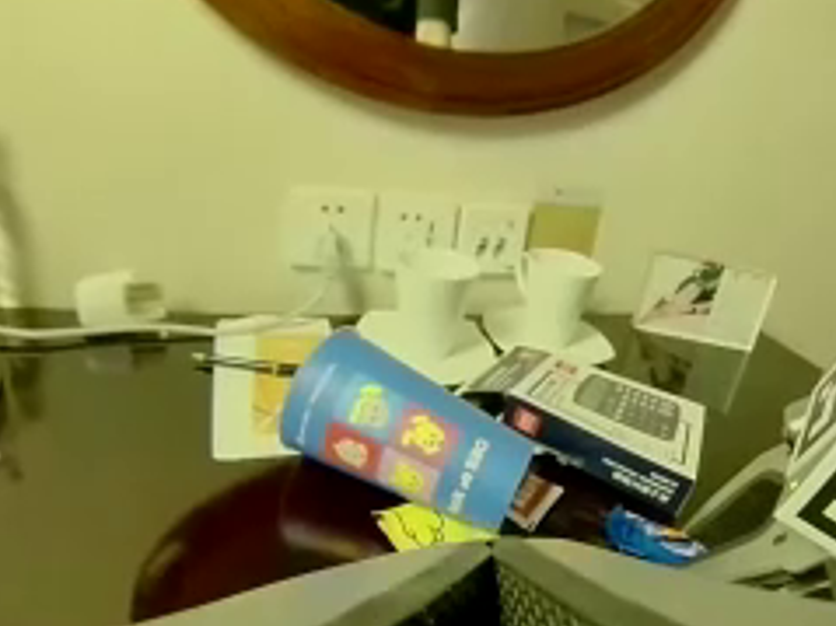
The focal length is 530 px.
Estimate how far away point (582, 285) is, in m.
0.549
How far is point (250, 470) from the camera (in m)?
0.338
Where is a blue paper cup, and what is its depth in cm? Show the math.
Position in the image: (400, 428)
Edges: (293, 375), (515, 486)
Size in the image = √((515 − 293)² + (486 − 375)²) = 248 px
Actual size ≈ 15.4 cm
Depth = focal length × actual size ÷ size in the image = 530 × 15.4 ÷ 248 = 32.9 cm
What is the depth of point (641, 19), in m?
0.589
